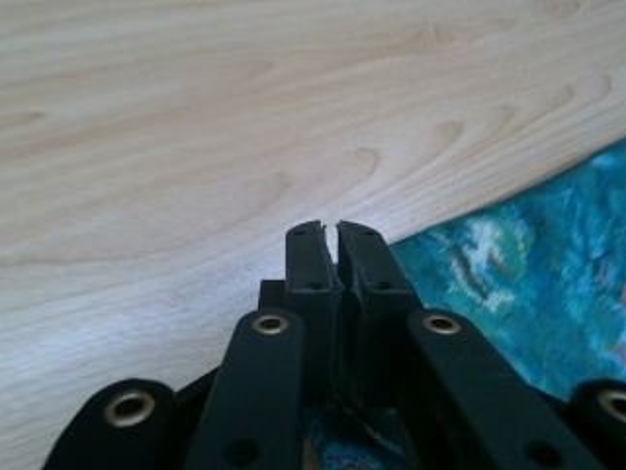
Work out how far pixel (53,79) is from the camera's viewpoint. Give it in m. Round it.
Around 0.16 m.
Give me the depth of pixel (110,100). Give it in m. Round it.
Around 0.16 m.
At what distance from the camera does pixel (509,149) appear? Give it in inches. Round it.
Around 8 in.
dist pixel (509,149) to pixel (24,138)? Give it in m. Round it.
Around 0.20 m.
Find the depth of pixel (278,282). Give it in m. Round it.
Around 0.09 m.
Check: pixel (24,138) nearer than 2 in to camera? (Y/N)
N.
